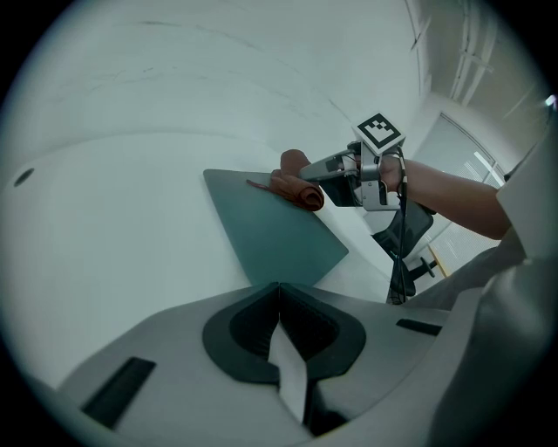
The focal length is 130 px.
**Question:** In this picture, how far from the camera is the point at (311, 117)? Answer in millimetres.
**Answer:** 533 mm.

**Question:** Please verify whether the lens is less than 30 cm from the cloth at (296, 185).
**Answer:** Yes.

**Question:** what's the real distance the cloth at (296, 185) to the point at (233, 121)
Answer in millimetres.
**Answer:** 370 mm.

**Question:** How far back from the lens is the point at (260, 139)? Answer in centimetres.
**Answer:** 49.2 cm.

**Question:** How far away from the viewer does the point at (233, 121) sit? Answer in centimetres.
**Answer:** 37.9 cm.

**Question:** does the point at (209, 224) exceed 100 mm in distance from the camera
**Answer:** Yes.

